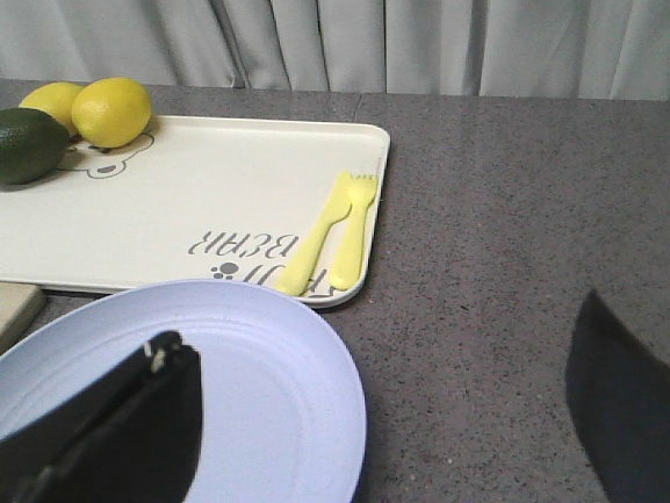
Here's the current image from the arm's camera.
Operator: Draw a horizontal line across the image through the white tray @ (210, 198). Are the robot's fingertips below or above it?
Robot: below
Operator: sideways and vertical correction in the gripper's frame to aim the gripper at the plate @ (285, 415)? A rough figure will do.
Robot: left: 5 cm; down: 16 cm
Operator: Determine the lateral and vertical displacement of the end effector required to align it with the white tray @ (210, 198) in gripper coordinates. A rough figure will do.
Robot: left: 15 cm; down: 10 cm
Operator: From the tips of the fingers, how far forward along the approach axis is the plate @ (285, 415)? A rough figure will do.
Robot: 17 cm
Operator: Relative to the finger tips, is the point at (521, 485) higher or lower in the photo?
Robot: lower
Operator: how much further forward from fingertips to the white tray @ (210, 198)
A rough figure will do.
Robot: 39 cm
